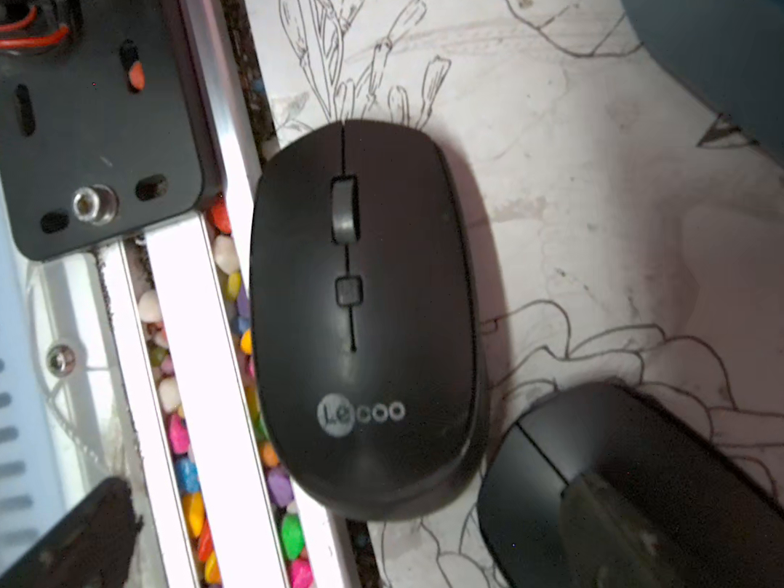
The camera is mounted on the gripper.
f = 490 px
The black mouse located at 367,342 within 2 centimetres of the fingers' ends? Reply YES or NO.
NO.

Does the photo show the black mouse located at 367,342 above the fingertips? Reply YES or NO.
YES.

